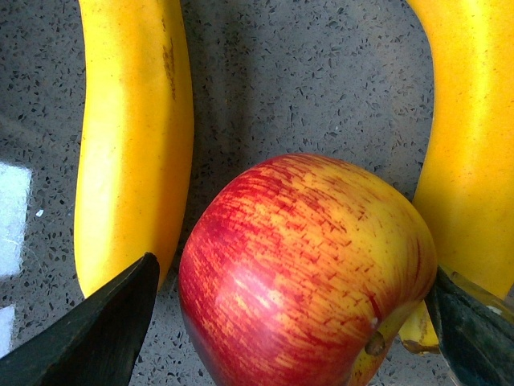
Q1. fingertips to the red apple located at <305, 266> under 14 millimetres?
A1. no

